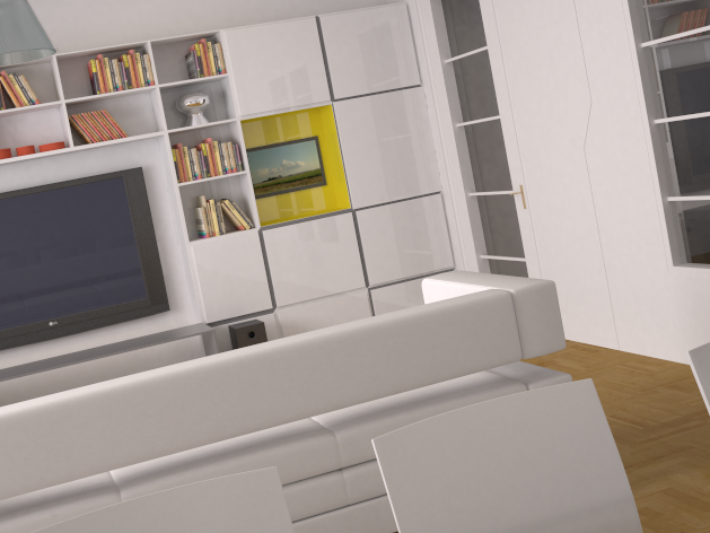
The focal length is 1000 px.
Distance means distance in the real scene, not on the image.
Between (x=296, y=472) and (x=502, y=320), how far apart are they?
0.92 meters

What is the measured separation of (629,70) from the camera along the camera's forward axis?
5.39 meters

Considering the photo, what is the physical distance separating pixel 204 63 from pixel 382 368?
4220mm

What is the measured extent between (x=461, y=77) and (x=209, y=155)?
6.50 ft

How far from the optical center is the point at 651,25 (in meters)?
5.22

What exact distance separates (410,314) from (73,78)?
4387 millimetres

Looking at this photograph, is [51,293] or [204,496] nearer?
[204,496]

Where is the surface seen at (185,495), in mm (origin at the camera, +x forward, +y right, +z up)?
(1784, -302, -406)

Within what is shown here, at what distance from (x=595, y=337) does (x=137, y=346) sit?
2.93 metres

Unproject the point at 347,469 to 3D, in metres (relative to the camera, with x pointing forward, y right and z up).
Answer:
(3.50, -0.03, -0.70)

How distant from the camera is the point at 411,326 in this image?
3532 millimetres

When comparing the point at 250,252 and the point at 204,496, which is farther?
the point at 250,252

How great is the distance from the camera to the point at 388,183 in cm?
760

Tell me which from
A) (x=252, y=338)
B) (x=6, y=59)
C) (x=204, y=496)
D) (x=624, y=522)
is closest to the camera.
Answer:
(x=204, y=496)

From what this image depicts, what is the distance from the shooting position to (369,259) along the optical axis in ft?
24.8

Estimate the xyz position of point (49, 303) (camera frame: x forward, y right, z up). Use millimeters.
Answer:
(6956, -2163, -263)

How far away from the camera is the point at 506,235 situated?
7.80 m

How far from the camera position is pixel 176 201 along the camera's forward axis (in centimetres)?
708

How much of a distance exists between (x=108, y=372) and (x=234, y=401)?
4.14 meters

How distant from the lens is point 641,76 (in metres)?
5.32

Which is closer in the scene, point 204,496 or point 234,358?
point 204,496

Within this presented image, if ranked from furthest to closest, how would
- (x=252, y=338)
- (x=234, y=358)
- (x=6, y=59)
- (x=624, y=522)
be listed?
(x=252, y=338)
(x=6, y=59)
(x=234, y=358)
(x=624, y=522)

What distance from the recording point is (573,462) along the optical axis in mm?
1992
